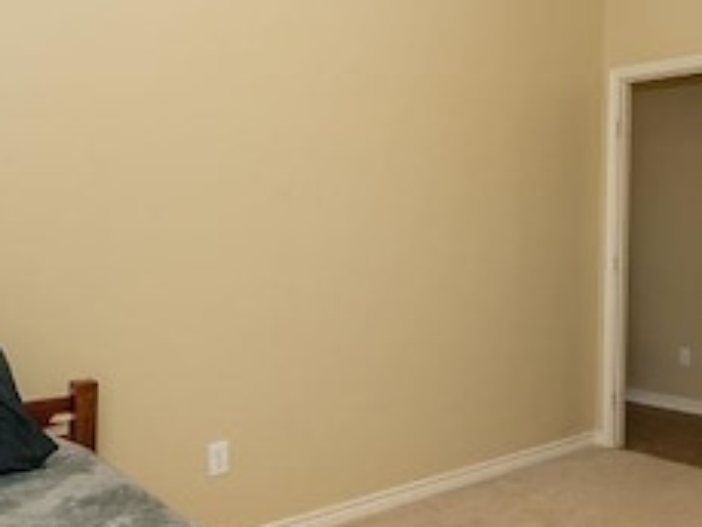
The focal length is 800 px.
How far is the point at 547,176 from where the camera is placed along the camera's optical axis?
401 centimetres

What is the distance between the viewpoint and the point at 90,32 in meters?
2.75

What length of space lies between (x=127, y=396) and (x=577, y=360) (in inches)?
94.6

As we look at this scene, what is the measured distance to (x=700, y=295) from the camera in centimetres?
514

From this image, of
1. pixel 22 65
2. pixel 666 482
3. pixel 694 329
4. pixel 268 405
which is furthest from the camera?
pixel 694 329

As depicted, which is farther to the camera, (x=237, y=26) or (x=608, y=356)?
(x=608, y=356)

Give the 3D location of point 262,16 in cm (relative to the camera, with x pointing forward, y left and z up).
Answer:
(308, 31, 94)

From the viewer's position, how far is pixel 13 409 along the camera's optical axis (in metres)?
2.25

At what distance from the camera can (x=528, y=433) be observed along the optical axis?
4.03 meters

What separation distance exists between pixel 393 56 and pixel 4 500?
2267 millimetres

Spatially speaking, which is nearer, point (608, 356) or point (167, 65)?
point (167, 65)

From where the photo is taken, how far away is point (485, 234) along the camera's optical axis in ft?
12.4

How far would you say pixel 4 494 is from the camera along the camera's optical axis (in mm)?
2001

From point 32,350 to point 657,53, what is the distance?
3.14 metres

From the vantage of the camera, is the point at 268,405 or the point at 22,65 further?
the point at 268,405

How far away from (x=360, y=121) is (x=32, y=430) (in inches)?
68.3

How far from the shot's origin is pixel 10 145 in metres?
2.64

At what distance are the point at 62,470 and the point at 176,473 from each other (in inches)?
32.6

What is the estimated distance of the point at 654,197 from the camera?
214 inches

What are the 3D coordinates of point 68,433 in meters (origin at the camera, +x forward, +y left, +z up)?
(2.67, 0.84, -0.52)

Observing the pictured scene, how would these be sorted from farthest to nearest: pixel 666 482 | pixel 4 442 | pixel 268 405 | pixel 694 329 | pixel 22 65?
pixel 694 329, pixel 666 482, pixel 268 405, pixel 22 65, pixel 4 442

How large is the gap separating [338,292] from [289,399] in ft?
1.53

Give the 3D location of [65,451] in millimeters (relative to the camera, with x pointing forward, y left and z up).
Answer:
(2349, 751, -509)
